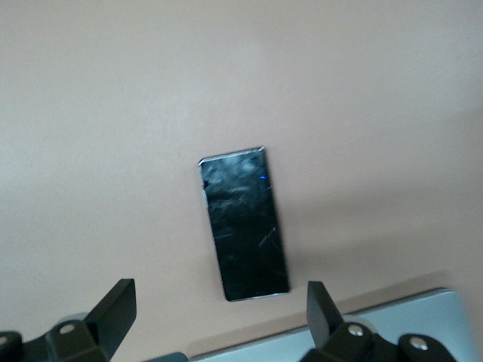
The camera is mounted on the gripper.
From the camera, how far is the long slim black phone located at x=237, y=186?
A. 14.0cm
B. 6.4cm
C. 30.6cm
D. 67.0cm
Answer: C
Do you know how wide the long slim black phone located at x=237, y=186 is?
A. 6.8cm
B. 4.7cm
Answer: A
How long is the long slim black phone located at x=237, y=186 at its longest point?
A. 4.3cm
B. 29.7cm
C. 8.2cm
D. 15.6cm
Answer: D
